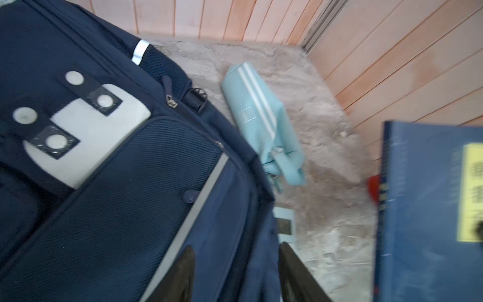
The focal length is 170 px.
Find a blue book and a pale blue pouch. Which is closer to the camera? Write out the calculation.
Blue book: pixel (430, 247), depth ~ 15.0 cm
Pale blue pouch: pixel (260, 116), depth ~ 32.4 cm
Compare the depths: 15.0 < 32.4
Closer: blue book
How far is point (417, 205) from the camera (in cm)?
15.0
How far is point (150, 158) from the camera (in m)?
0.189
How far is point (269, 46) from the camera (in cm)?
51.7
